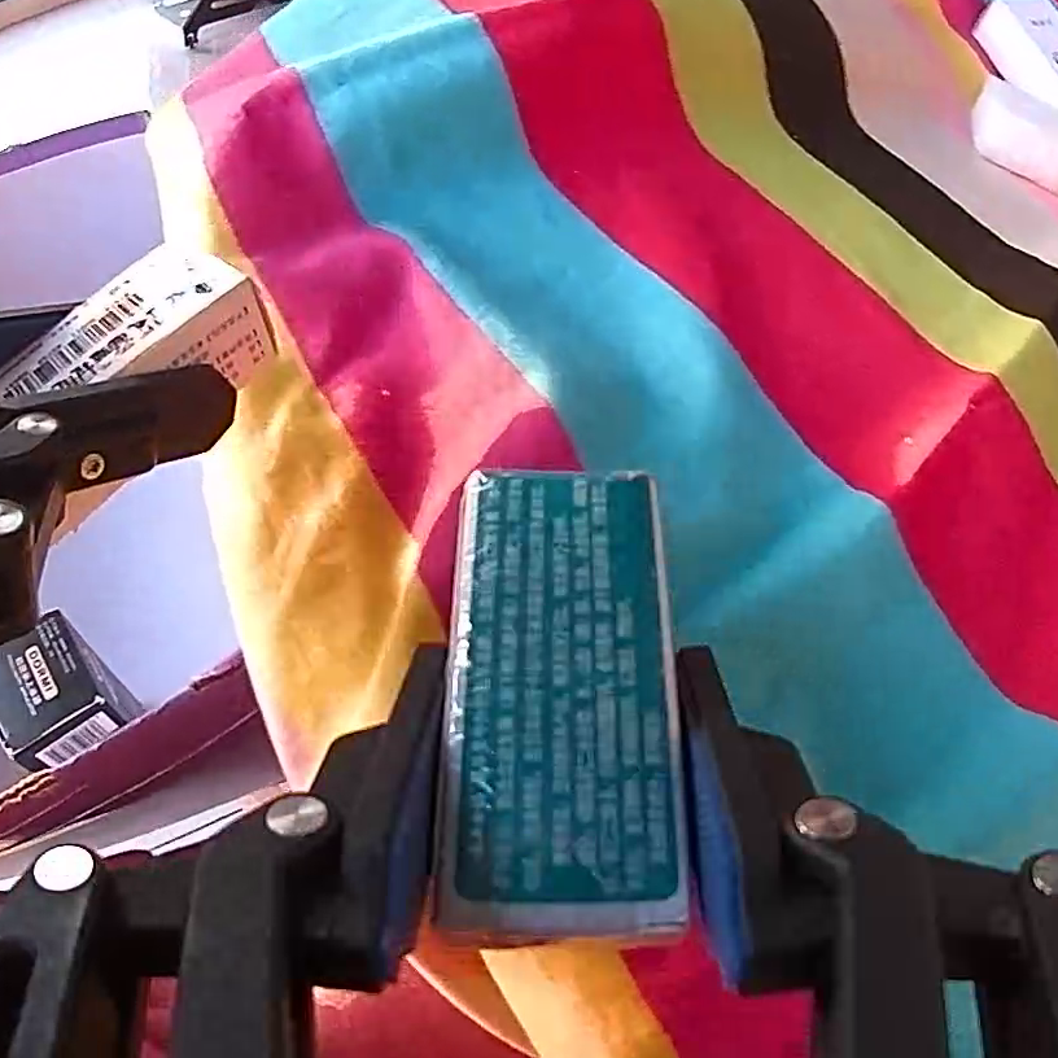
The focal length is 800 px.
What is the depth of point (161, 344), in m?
0.14
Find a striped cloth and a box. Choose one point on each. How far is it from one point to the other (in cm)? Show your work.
Striped cloth: pixel (607, 169), depth ≈ 25.8 cm
Box: pixel (564, 836), depth ≈ 8.8 cm
Offset in the image plane ≈ 14.5 cm
Depth offset = 25.8 - 8.8 = 17.0 cm
Straight-line distance = √(offset in the image plane² + depth offset²) = √(14.5² + 17.0²) = 22.3 cm
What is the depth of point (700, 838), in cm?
8.7
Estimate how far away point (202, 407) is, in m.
0.15
